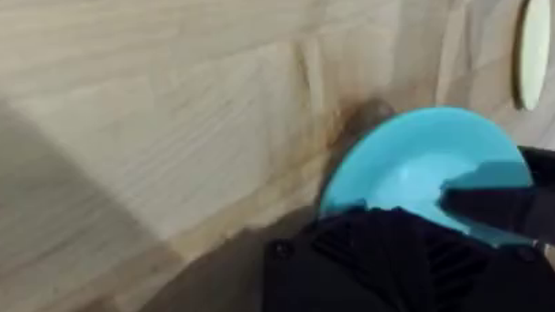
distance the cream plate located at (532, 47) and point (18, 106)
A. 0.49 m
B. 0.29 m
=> A
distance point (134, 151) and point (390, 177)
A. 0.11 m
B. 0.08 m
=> A
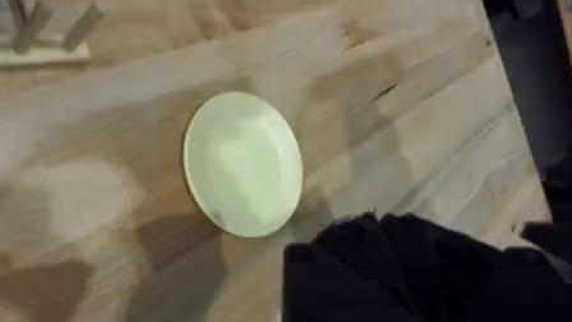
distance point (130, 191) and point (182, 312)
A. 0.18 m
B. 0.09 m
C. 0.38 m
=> B
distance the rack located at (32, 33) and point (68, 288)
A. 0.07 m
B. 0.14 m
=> B
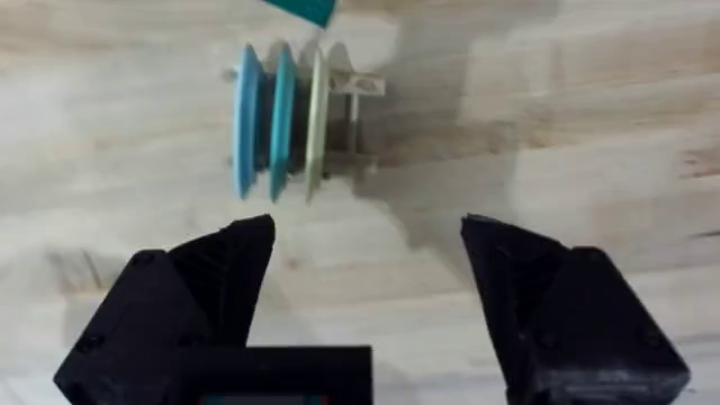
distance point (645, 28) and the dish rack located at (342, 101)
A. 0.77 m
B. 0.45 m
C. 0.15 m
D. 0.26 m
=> D
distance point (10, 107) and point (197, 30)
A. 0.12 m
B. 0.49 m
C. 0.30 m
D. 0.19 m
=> D
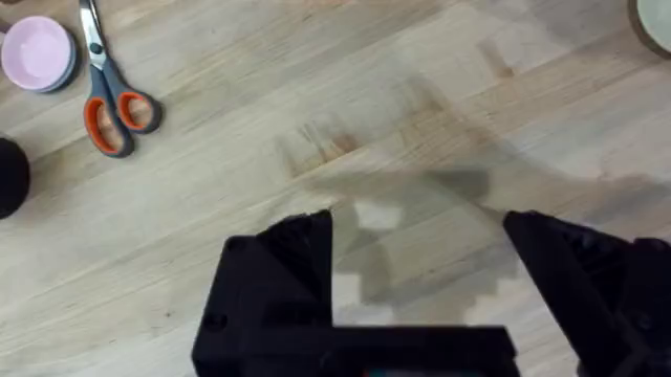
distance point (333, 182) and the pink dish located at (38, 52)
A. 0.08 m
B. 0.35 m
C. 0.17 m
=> B
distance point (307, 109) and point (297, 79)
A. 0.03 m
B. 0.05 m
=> A
